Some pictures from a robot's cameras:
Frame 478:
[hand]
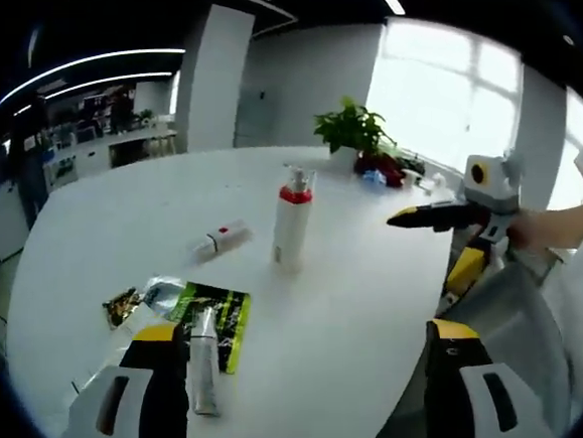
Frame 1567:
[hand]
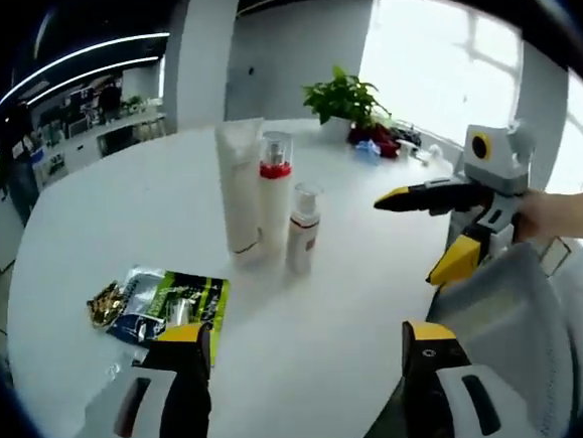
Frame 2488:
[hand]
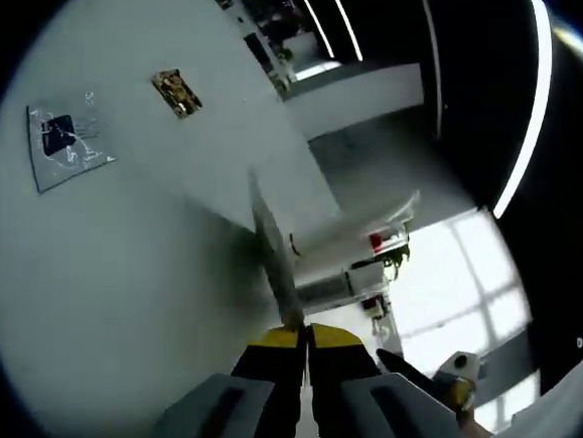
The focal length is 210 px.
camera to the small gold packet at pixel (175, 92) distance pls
17 cm
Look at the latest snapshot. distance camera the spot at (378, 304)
110 cm
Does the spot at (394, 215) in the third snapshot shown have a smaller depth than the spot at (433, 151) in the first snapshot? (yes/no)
Yes
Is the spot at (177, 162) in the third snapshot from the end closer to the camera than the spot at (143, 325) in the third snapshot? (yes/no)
No
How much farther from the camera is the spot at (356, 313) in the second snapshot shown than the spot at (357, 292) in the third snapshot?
3 cm
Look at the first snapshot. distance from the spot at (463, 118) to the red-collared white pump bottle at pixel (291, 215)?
229 cm
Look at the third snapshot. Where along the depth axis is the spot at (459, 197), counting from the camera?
213 cm
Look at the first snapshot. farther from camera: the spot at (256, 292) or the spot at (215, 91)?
The spot at (215, 91)
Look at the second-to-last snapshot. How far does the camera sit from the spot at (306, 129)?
115 cm
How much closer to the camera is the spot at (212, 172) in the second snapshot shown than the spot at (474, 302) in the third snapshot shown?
101 cm
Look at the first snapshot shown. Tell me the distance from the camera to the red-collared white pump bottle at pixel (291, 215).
28 cm
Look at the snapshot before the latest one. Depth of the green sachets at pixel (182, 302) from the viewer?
19 cm
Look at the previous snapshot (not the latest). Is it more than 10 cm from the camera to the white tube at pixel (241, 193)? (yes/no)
Yes
